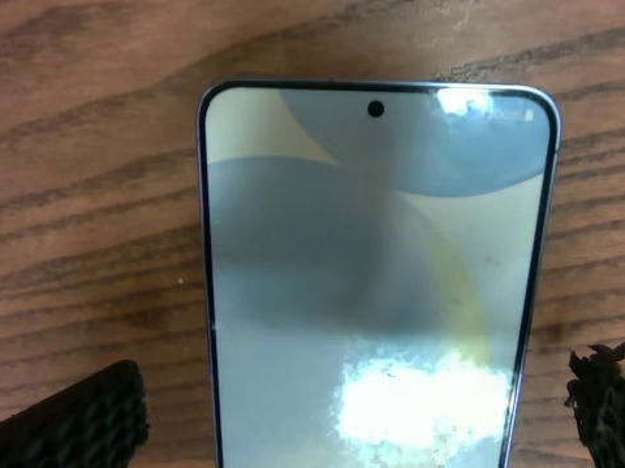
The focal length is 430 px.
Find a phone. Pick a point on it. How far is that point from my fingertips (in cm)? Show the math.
Where the fingertips would meet: at (344, 384), depth ≈ 9.5 cm
Phone: at (374, 248), depth ≈ 9.4 cm
Ahead = object depth - fingertip depth = 9.4 - 9.5 = -0.1 cm
Right of the fingertips ≈ 0.7 cm
Down from the fingertips ≈ -3.1 cm
Distance = √(ahead² + right² + down²) = √((-0.1)² + 0.7² + (-3.1)²) = 3.2 cm
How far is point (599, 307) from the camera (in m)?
0.105
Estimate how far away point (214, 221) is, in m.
0.094
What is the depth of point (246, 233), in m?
0.094
